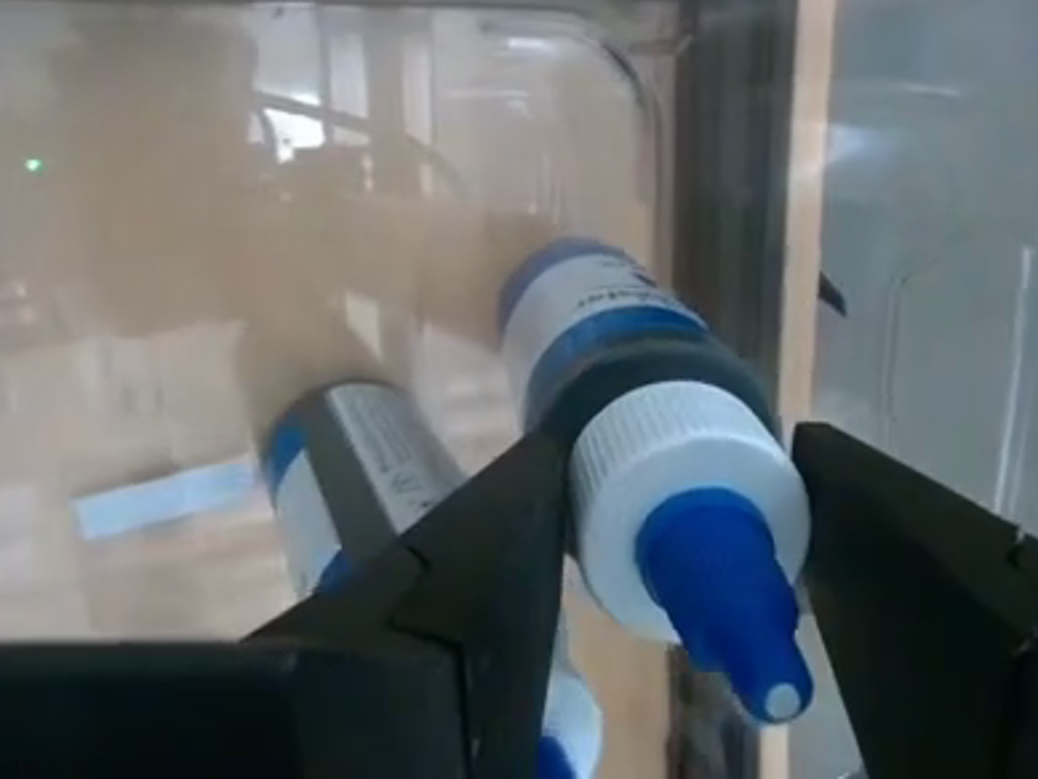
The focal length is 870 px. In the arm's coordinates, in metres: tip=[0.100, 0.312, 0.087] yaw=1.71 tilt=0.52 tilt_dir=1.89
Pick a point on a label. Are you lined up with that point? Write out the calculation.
Label: at (593, 284)
Going straight down, the gripper lands at: (446, 299)
Offset right in the picture ≈ 0.005 m
Offset up in the picture ≈ 0.015 m
Picture right, in the arm's axes = (cos(yaw), sin(yaw)) = (cos(1.71), sin(1.71)) = (-0.139, 0.990)
Picture up, in the arm's axes = (-sin(yaw), cos(yaw)) = (-0.990, -0.139)
Move = offset right · picture right + offset up · picture up = 0.005 · (-0.139, 0.990) + 0.015 · (-0.990, -0.139) = (-0.016, 0.003) m
Target = tip + move = (0.100, 0.312) + (-0.016, 0.003) = (0.084, 0.315) m
Distance to move = √((-0.016)² + 0.003²) = 0.016 m
Lined up (within 0.02 m)? 0.016 < 0.02, so yes
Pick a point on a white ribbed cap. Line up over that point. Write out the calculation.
White ribbed cap: at (676, 441)
Going straight down, the gripper lands at: (446, 299)
Offset right in the picture ≈ -0.011 m, after correcting for the viewing angle (in raw pixels, the point is right of the landing spot)
Offset up in the picture ≈ 0.010 m, after correcting for the viewing angle (in raw pixels, the point is below the landing spot)
Picture right, in the arm's axes = (cos(yaw), sin(yaw)) = (cos(1.71), sin(1.71)) = (-0.139, 0.990)
Picture up, in the arm's axes = (-sin(yaw), cos(yaw)) = (-0.990, -0.139)
Move = offset right · picture right + offset up · picture up = -0.011 · (-0.139, 0.990) + 0.010 · (-0.990, -0.139) = (-0.008, -0.012) m
Target = tip + move = (0.100, 0.312) + (-0.008, -0.012) = (0.092, 0.300) m
Distance to move = √((-0.008)² + (-0.012)²) = 0.014 m
Lined up before the move (within 0.02 m)? 0.014 < 0.02, so yes
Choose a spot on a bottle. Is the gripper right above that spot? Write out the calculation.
Bottle: at (636, 390)
Going straight down, the gripper lands at: (446, 299)
Offset right in the picture ≈ -0.008 m, after correcting for the viewing angle (in raw pixels, the point is right of the landing spot)
Offset up in the picture ≈ 0.011 m, after correcting for the viewing angle (in raw pixels, the point is below the landing spot)
Picture right, in the arm's axes = (cos(yaw), sin(yaw)) = (cos(1.71), sin(1.71)) = (-0.139, 0.990)
Picture up, in the arm's axes = (-sin(yaw), cos(yaw)) = (-0.990, -0.139)
Move = offset right · picture right + offset up · picture up = -0.008 · (-0.139, 0.990) + 0.011 · (-0.990, -0.139) = (-0.010, -0.009) m
Target = tip + move = (0.100, 0.312) + (-0.010, -0.009) = (0.090, 0.303) m
Distance to move = √((-0.010)² + (-0.009)²) = 0.013 m
Lined up (within 0.02 m)? 0.013 < 0.02, so yes
